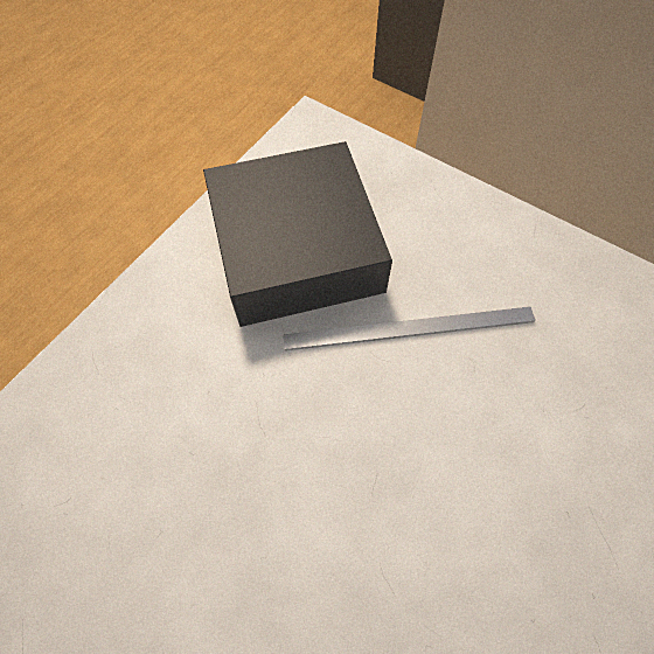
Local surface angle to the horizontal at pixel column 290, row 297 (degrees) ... 90
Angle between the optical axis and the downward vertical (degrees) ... 27
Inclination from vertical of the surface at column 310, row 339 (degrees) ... 89
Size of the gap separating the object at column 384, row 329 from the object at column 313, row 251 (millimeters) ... 16
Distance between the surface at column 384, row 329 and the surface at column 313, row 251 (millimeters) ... 81
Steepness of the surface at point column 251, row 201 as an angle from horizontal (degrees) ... 0
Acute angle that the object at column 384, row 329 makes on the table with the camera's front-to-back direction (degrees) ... 83
